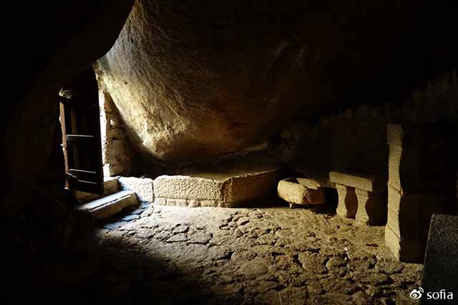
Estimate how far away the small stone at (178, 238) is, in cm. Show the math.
Edge pixels: (166, 240), (187, 238)
True span ≈ 28.4 cm
Span in pixels = √((187 − 166)² + (240 − 238)²) = 21 px
Focal length ≈ 310 px
Depth = focal length × true span / span in pixels = 310 × 28.4 / 21 = 419.2 cm
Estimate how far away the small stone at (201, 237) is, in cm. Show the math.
Edge pixels: (189, 237), (211, 238)
True span ≈ 28.6 cm
Span in pixels = √((211 − 189)² + (238 − 237)²) = 22 px
Depth = focal length × true span / span in pixels = 310 × 28.6 / 22 = 403.0 cm
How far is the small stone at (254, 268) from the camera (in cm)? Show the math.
Edge pixels: (240, 272), (268, 265)
True span ≈ 30.3 cm
Span in pixels = √((268 − 240)² + (272 − 265)²) = 29 px
Depth = focal length × true span / span in pixels = 310 × 30.3 / 29 = 323.9 cm
